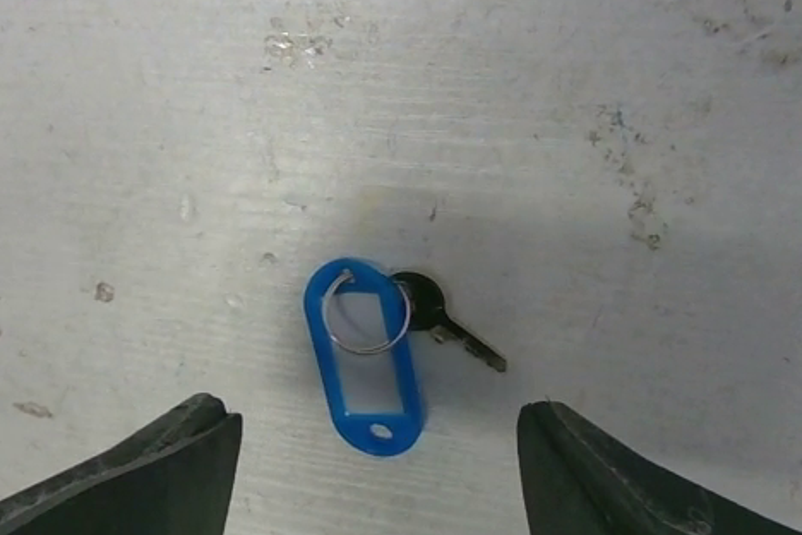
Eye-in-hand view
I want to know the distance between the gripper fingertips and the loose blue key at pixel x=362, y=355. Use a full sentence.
The straight-line distance between the gripper tips and the loose blue key at pixel x=362, y=355 is 0.022 meters.

